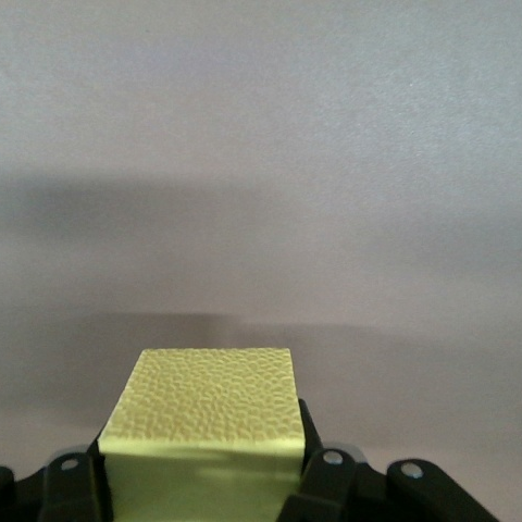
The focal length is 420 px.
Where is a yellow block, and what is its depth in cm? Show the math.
Position in the image: (200, 443)
Edges: (100, 435), (303, 435)
Size in the image = 303 - 100 = 203 px
True size: about 5.7 cm
Depth = focal length * true size / size in the image = 420 * 5.7 / 203 = 11.8 cm
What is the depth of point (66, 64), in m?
0.202
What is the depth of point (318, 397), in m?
0.241
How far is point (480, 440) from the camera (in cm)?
24.5
